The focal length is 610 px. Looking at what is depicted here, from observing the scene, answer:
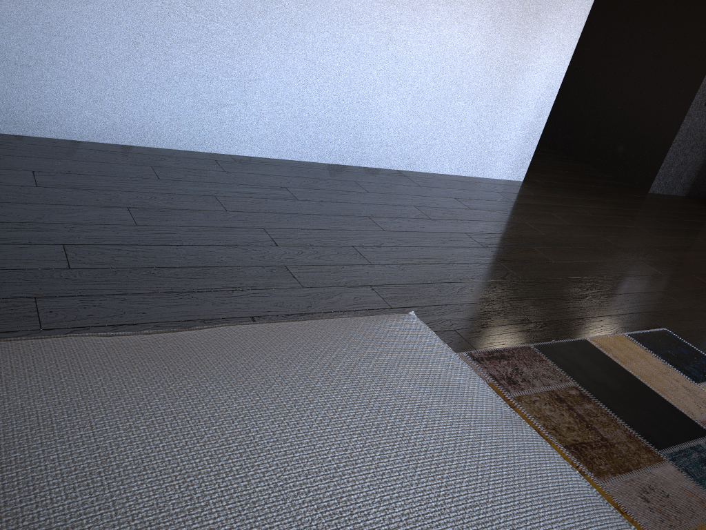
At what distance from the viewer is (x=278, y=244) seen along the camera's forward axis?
227 centimetres

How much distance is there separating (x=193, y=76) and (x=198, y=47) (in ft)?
0.43

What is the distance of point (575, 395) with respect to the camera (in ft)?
6.01

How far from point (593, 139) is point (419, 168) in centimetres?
254

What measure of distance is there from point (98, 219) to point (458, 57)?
7.44 ft

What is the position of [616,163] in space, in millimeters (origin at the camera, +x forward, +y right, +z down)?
(5303, 2281, -910)

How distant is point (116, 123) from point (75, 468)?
2.38m

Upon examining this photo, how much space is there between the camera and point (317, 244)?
2.36 metres

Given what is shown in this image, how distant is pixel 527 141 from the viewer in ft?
13.4

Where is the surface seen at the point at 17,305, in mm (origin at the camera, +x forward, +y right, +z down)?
(1537, -843, 91)

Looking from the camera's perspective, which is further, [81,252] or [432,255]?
[432,255]

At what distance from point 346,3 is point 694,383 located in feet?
7.41

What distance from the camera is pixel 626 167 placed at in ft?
17.1

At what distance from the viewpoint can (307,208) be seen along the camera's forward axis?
268 cm

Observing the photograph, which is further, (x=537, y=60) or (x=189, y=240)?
(x=537, y=60)

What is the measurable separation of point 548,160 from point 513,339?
3.52 m

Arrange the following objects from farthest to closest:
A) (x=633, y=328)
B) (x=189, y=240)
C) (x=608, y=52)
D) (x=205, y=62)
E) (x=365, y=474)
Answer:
(x=608, y=52)
(x=205, y=62)
(x=633, y=328)
(x=189, y=240)
(x=365, y=474)

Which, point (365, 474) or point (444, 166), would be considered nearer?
point (365, 474)

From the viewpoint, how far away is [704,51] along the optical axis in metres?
4.67

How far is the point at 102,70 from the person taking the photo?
260 centimetres

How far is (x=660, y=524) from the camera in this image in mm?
1410

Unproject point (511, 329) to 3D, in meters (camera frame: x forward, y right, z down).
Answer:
(2.14, 0.56, 0.21)

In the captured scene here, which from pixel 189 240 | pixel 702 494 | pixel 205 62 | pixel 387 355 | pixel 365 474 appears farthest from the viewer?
pixel 205 62
